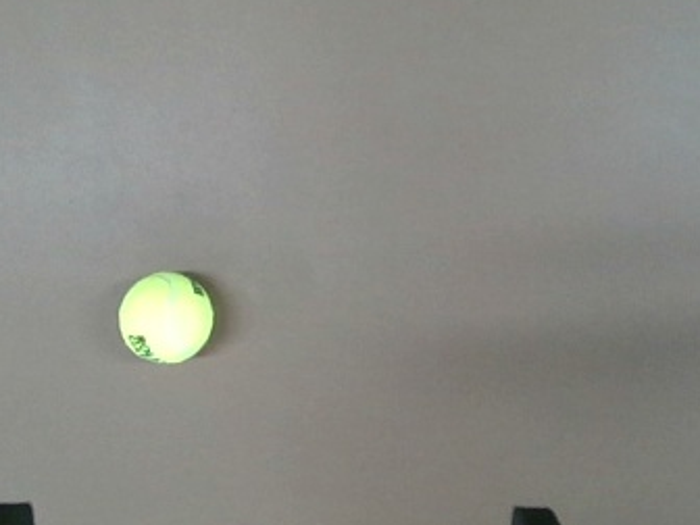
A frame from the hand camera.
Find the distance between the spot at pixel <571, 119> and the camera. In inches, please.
It's roughly 24.4 inches from the lens.

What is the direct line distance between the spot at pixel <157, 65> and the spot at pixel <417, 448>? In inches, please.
Estimated: 14.3 inches.

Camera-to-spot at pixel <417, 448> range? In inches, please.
Approximately 25.4 inches.

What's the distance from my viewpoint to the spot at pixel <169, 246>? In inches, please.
About 24.8 inches.

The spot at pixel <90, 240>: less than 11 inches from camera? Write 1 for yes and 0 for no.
0

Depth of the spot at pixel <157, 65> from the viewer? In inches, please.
I'd say 24.2 inches.

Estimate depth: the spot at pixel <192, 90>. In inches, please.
It's 24.3 inches away.

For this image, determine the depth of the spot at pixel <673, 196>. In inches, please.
Around 24.6 inches.

